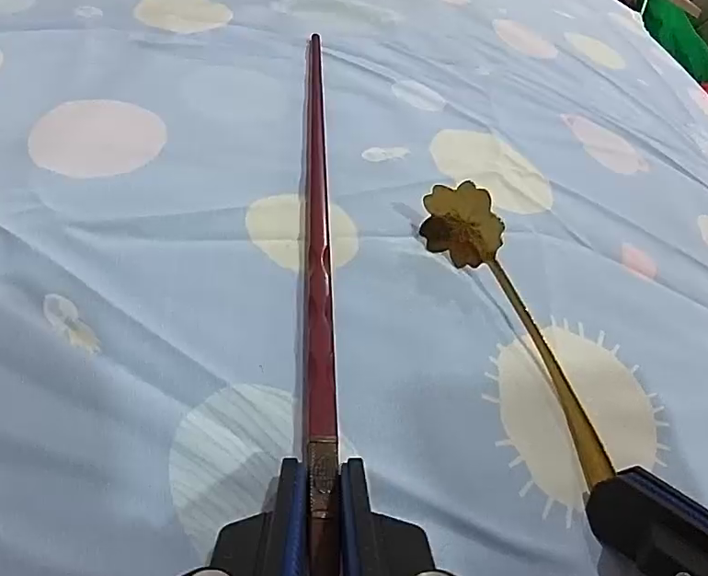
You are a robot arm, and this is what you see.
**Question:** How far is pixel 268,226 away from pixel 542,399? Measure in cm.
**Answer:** 9.6

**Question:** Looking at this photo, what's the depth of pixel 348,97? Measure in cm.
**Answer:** 22.7

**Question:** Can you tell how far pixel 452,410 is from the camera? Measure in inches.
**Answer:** 5.8

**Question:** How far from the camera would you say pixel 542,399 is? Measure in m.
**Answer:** 0.157

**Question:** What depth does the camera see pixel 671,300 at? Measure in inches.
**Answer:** 8.2

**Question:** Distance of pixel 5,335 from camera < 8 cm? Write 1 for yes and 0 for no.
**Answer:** 0

